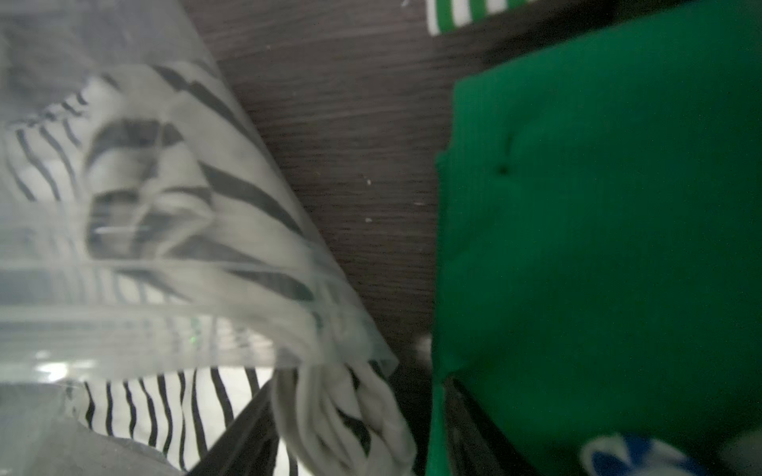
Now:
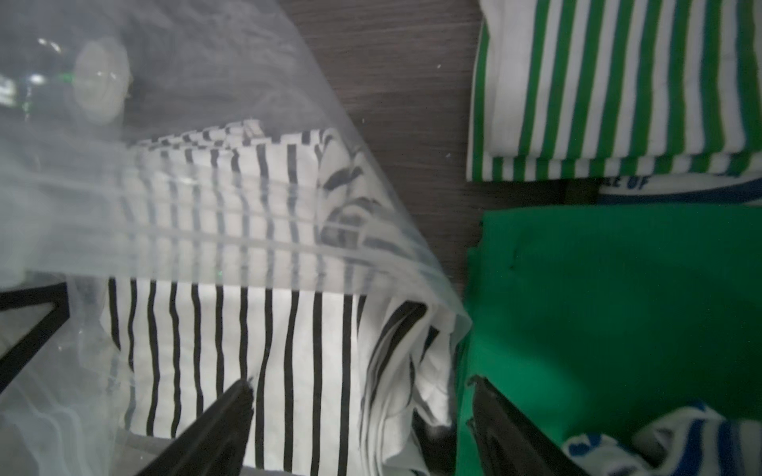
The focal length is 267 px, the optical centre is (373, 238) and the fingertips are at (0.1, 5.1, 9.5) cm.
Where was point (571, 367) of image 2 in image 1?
[602, 330]
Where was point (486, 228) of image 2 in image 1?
[456, 114]
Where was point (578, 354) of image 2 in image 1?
[616, 307]
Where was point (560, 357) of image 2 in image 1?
[584, 315]
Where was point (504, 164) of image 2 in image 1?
out of view
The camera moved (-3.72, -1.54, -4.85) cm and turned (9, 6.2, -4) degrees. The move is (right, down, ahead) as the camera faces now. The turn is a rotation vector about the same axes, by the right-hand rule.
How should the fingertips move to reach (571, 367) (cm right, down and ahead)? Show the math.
Same point in image 1: (602, 330)
Lens distortion: small, but non-square pixels can throw off triangulation
Estimated depth ≈ 11.1 cm
Right of the camera ≈ 8.3 cm
Down from the camera ≈ 5.0 cm
Offset = (right, down, depth) − fingertips = (8.3, 5.0, 11.1) − (0.1, 5.1, 9.5) = (8.2, -0.1, 1.6) cm
Between the fingers? no
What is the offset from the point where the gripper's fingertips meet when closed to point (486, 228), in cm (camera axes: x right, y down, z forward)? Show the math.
Same point in image 1: (456, 114)
Lens distortion: small
Without the rotation = (456, 114) rotated by (-9, -6.2, 4) degrees = (428, 169)
Parallax in y = 169 − 228 = -59 px
Pixels from centre = 169 − 238 = -69 px
Depth = (focal length × move down − pixels from centre × move ahead) / parallax = (267 × (-1.54) − (-69) × (-4.85)) / (-59) = (-411.18 − 334.65) / (-59) = -745.83 / (-59) = 12.6 cm
Right of the camera = (x − centre x) × depth / focal length = (486 − 373) × 12.6 / 267 = 5.3 cm
Down from the camera = (y − centre y) × depth / focal length = (228 − 238) × 12.6 / 267 = -0.5 cm
Offset = (right, down, depth) − fingertips = (5.3, -0.5, 12.6) − (0.1, 5.1, 9.5) = (5.2, -5.6, 3.1) cm
Between the fingers? no
